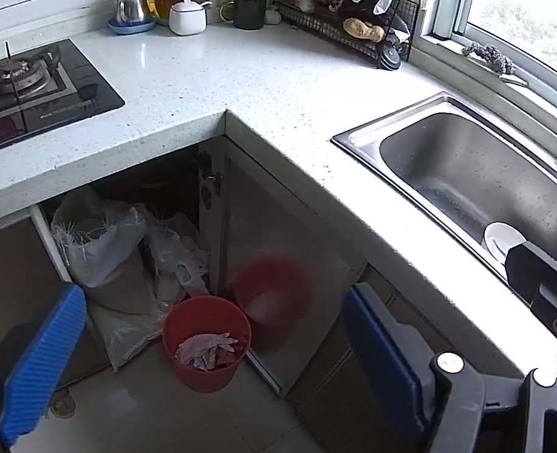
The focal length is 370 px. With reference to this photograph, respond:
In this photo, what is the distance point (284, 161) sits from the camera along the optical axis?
1.627 feet

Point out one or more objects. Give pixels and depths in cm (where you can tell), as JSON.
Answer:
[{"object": "open cabinet", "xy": [114, 243], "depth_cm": 68.2}, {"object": "wire rack", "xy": [351, 31]}, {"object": "sink", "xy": [472, 164], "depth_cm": 70.8}, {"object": "white counter", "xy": [205, 79], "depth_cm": 61.7}]

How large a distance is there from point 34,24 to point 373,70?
81.7 cm

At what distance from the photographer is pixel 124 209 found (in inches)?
27.85

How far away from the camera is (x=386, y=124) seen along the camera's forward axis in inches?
23.04

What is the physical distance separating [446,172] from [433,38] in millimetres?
333

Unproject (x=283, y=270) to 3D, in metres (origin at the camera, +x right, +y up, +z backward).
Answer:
(0.010, -0.079, -0.666)

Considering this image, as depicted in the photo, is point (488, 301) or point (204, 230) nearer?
point (488, 301)

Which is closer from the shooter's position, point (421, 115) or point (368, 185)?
point (368, 185)

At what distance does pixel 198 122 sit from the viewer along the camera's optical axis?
1.752ft

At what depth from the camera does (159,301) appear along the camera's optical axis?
0.975 m

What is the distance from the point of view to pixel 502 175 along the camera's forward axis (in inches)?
26.12

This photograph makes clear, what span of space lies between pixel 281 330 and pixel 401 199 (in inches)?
17.25

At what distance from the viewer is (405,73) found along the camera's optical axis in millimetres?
765

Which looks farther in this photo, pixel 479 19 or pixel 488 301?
pixel 479 19

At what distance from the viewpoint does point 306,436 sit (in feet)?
3.076

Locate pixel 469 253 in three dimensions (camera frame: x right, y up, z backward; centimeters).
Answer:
(23.9, -3.9, -41.7)

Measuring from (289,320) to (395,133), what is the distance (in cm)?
40.8
